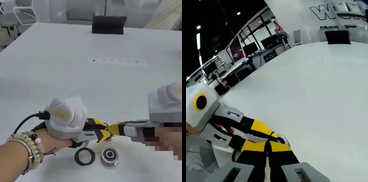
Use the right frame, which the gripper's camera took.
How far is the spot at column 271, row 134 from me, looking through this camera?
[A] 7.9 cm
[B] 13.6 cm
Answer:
[B]
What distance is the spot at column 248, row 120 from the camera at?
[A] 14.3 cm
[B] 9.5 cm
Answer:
[A]
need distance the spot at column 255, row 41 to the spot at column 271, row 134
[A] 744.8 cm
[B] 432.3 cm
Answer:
[B]
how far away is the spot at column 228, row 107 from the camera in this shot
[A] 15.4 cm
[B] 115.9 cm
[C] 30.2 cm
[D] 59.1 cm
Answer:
[A]
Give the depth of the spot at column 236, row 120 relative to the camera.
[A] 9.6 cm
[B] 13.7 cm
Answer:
[B]
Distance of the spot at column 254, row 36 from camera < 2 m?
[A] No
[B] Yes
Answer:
[A]
